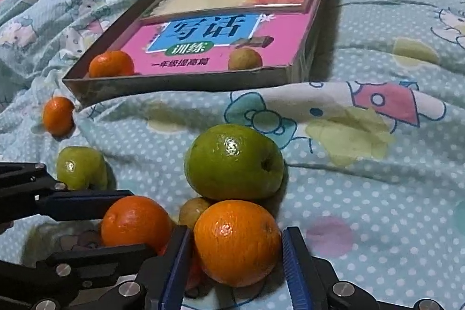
To move the orange at column 238, row 239 onto the spot where the green fruit at column 230, row 161 is, which way and how far in camera left/right, up/down and forward/back?
[A] 0.4 cm left / 3.0 cm down / 2.1 cm forward
[B] 0.4 cm left / 3.0 cm up / 2.1 cm forward
[B] 0.4 cm left / 3.0 cm up / 2.1 cm forward
Does the orange at column 238, row 239 exceed the width that fits between gripper fingers opened to 5 cm?
[A] No
[B] Yes
[A] No
